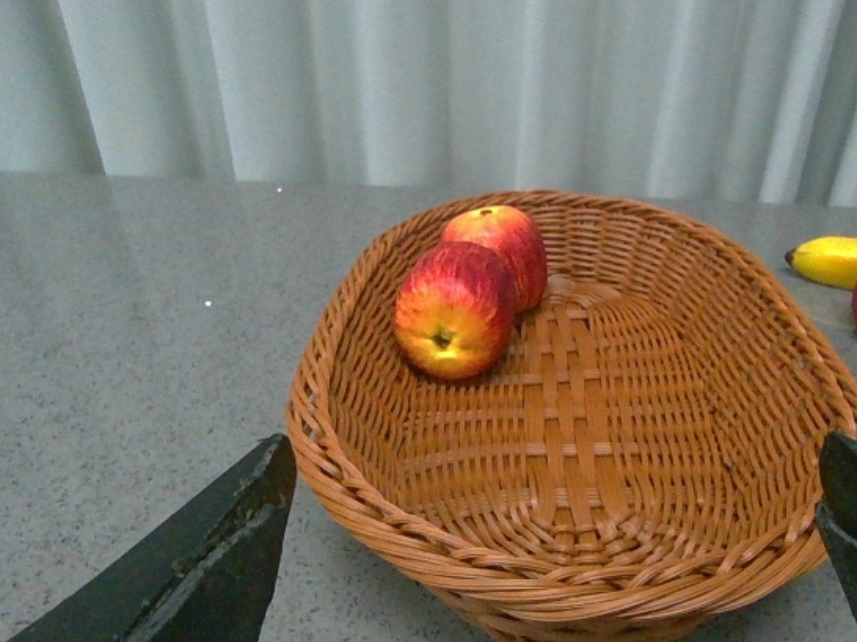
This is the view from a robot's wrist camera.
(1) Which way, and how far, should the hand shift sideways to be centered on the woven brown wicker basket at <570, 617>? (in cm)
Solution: 1.3 cm to the right
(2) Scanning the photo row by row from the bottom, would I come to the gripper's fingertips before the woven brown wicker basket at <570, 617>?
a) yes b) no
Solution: b
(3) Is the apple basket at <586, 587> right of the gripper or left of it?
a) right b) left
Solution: a
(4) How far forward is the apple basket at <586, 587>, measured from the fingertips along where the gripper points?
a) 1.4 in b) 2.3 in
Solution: a
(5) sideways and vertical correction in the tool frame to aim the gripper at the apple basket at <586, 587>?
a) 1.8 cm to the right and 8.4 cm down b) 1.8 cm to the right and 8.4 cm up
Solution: a
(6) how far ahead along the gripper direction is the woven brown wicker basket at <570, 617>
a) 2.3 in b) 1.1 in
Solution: b
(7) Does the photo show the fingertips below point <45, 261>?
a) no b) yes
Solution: b
